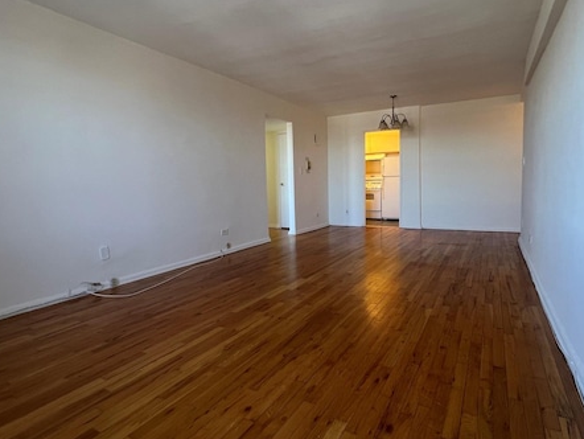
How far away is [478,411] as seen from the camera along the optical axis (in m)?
1.50

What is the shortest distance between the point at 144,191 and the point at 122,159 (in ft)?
1.36

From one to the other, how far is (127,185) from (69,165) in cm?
58

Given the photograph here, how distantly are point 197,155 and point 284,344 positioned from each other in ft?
9.85

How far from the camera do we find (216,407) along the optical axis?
162cm

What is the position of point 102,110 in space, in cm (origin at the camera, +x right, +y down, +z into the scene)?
(-187, -109, 334)

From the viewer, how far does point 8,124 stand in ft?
8.93

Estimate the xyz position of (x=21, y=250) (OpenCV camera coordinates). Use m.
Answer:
(-2.23, 0.25, 2.86)

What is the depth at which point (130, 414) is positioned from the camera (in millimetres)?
1598

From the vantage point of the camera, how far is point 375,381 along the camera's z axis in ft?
5.79

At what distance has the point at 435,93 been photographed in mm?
5704

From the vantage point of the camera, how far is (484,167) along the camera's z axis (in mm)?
6321

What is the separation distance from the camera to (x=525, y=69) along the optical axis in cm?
432

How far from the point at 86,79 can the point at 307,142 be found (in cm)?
435

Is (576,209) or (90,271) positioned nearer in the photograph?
(576,209)

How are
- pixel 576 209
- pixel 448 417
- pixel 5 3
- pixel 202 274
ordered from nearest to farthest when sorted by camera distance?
pixel 448 417, pixel 576 209, pixel 5 3, pixel 202 274

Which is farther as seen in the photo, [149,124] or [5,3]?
[149,124]

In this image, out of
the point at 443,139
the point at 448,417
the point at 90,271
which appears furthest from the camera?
the point at 443,139

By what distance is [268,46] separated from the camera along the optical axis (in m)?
3.61

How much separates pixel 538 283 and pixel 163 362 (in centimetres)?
323

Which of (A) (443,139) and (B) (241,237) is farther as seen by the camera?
(A) (443,139)

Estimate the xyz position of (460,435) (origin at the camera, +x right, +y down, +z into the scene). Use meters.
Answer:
(0.68, 0.87, 1.37)

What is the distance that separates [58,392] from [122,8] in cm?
290
